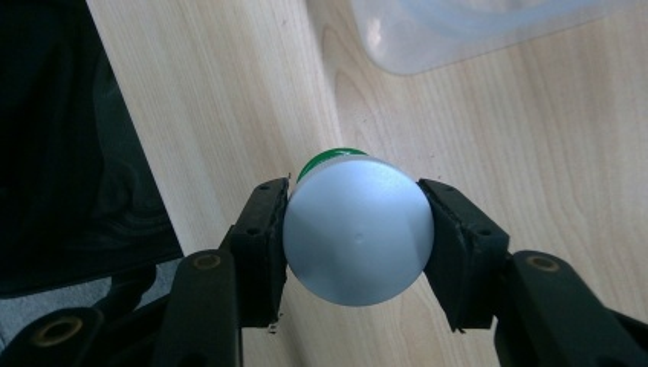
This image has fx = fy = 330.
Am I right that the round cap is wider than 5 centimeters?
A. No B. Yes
A. No
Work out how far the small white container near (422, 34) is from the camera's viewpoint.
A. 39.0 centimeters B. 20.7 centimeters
B. 20.7 centimeters
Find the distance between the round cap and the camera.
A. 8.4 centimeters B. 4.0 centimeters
A. 8.4 centimeters
